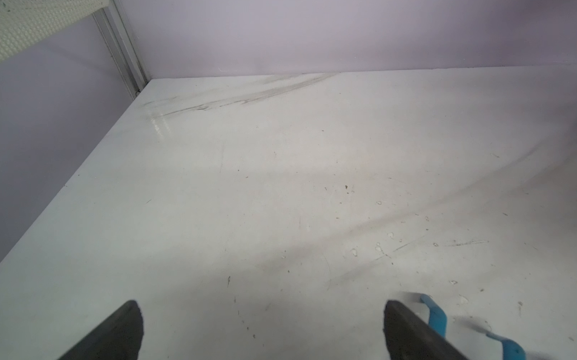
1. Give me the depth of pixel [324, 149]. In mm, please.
264
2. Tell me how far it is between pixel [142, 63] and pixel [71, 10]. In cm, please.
27.2
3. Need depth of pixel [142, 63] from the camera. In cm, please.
40.2
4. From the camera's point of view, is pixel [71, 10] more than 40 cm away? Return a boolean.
False
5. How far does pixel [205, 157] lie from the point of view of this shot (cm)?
26.2
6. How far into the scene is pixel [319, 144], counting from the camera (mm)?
269
